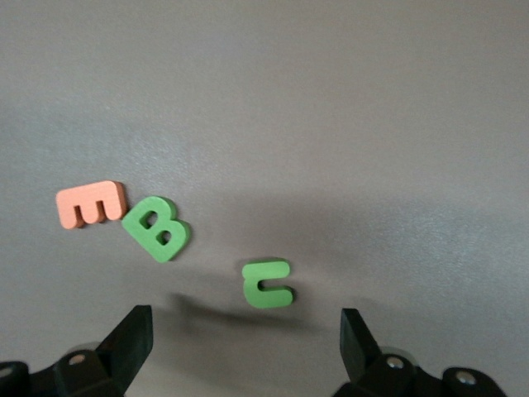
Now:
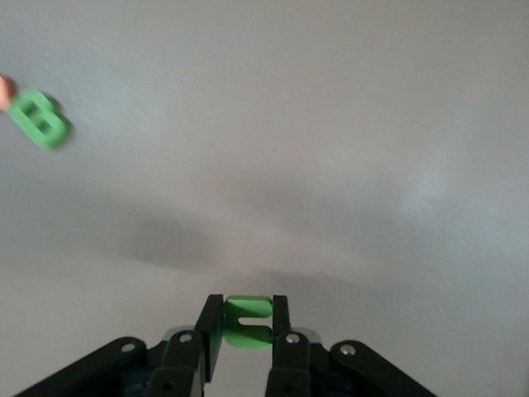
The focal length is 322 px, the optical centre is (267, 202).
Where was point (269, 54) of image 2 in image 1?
[421, 116]
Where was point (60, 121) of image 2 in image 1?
[181, 227]
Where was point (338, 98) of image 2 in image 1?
[512, 157]
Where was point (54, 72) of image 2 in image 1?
[169, 168]
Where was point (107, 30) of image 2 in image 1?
[227, 112]
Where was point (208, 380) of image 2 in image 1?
on the gripper
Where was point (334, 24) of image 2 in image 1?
[497, 70]
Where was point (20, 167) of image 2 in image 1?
[132, 285]
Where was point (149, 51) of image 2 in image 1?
[278, 130]
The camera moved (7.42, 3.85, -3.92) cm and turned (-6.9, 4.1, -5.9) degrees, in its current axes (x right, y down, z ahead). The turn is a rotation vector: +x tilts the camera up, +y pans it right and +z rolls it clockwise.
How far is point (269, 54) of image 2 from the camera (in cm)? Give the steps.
Same point in image 1: (421, 116)
Lens distortion: small
Without the rotation = (421, 116) rotated by (6.9, -4.1, 5.9) degrees = (409, 92)
Shift in x = 409 - 269 = 140 px
Pixels from centre = 409 - 267 = 142 px
Depth = (focal length * move right - pixels from centre * move ahead) / shift = (322 * 7.42 - 142 * (-3.92)) / 140 = (2389.24 - (-556.64)) / 140 = 2945.88 / 140 = 21.0 cm
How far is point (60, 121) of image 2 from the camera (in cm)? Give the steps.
Same point in image 1: (181, 227)
Lens distortion: small
Without the rotation = (181, 227) rotated by (6.9, -4.1, 5.9) degrees = (156, 178)
Shift in x = 156 - 60 = 96 px
Pixels from centre = 156 - 267 = -111 px
Depth = (focal length * move right - pixels from centre * move ahead) / shift = (322 * 7.42 - (-111) * (-3.92)) / 96 = (2389.24 - 435.12) / 96 = 1954.12 / 96 = 20.4 cm
